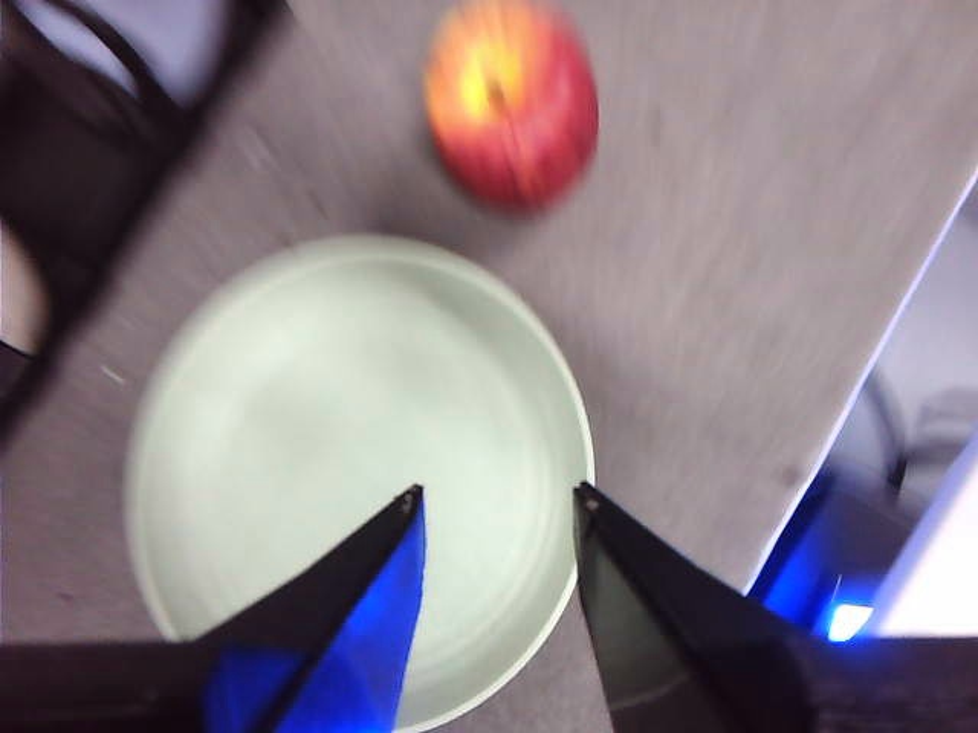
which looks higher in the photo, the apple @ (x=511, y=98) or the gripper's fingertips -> The apple @ (x=511, y=98) is higher in the photo.
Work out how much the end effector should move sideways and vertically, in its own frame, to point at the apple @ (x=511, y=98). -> Aligning the claw with the apple @ (x=511, y=98) in the gripper frame takes 0.003 m to the right and 0.074 m up.
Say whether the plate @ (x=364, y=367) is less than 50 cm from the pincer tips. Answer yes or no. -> Yes
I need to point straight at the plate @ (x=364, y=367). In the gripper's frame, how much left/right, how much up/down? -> It's 0.060 m to the left and 0.035 m down.
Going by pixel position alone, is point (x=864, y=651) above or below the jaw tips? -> In the camera image, point (x=864, y=651) is below the jaw tips.
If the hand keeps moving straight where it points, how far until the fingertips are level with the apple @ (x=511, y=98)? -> 0.161 m ahead.
